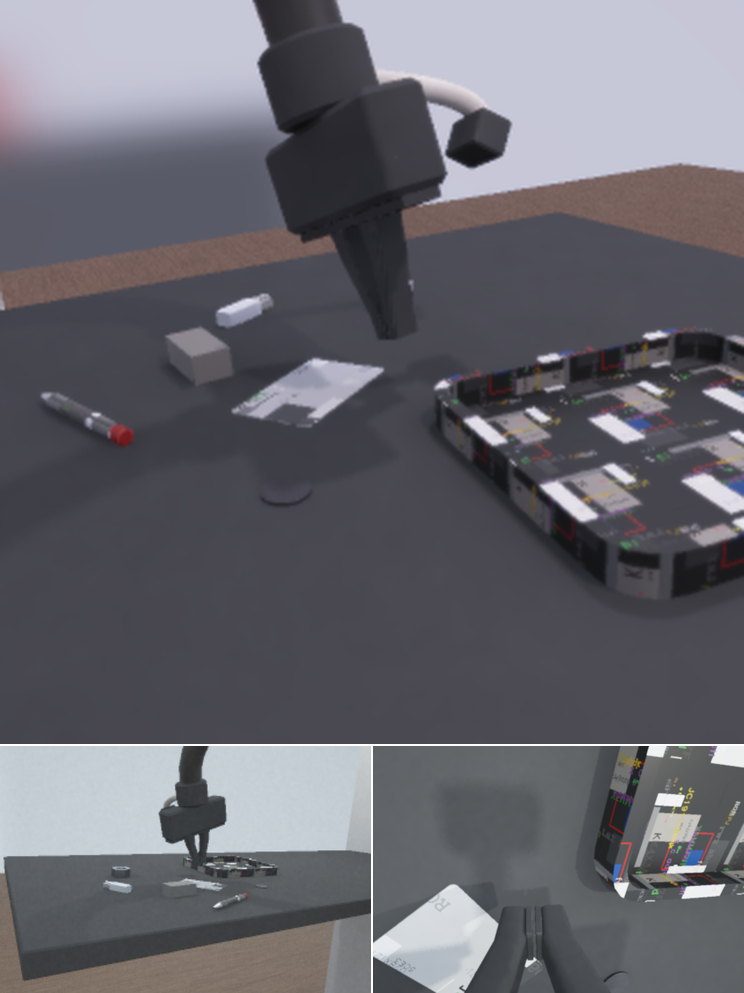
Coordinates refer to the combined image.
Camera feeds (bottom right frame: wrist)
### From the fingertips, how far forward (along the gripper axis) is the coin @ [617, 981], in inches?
Roughly 1.6 in ahead of the tips.

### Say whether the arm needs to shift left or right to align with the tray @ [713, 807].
Hmm, right.

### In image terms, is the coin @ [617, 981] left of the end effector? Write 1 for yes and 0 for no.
0

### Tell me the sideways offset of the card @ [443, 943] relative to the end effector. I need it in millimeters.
46 mm to the left or so.

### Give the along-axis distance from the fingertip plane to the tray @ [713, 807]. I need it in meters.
Around 0.063 m to go.

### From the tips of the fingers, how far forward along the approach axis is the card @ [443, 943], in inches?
It's 0.6 in.

